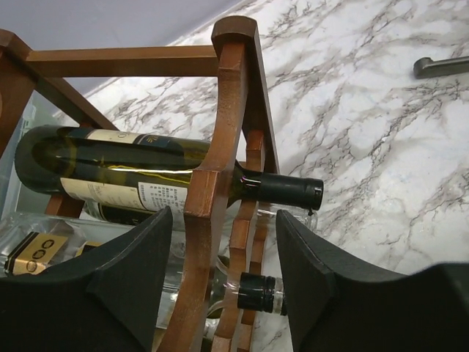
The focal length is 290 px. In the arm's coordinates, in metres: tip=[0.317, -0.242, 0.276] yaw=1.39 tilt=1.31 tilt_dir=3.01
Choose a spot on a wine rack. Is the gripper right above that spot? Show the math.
Wine rack: at (231, 60)
Where the gripper would land: (267, 273)
Offset right in the picture: about 0.005 m (measured in the arm's xy plane; from this camera angle, the point appears left of the landing spot)
Offset up in the picture: about 0.102 m
Picture right, in the arm's axes = (cos(yaw), sin(yaw)) = (cos(1.39), sin(1.39)) = (0.180, 0.984)
Picture up, in the arm's axes = (-sin(yaw), cos(yaw)) = (-0.984, 0.180)
Move = offset right * picture right + offset up * picture up = 0.005 * (0.180, 0.984) + 0.102 * (-0.984, 0.180) = (-0.099, 0.023) m
New position = tip + move = (0.317, -0.242) + (-0.099, 0.023) = (0.218, -0.219) m
Length of the move = sqrt((-0.099)^2 + 0.023^2) = 0.102 m
Lined up (within 0.02 m)? 0.102 >= 0.02, so no
